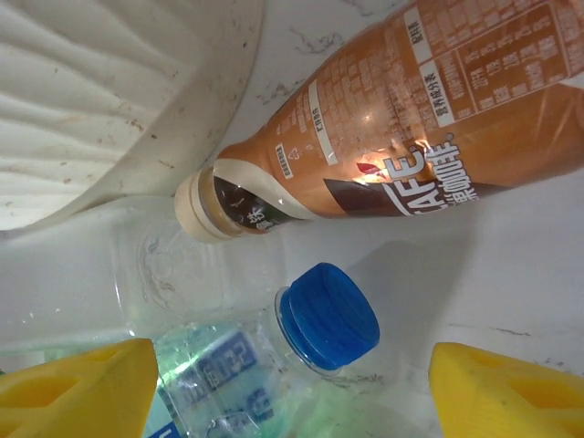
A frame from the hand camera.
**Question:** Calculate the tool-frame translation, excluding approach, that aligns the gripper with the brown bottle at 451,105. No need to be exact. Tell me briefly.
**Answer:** You'd move 4 cm to the right and 6 cm up.

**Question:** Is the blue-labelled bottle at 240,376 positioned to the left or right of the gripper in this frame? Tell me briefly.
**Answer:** Easy: left.

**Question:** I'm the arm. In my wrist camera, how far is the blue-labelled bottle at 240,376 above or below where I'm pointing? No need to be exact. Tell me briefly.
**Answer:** 3 cm down relative to the gripper axis.

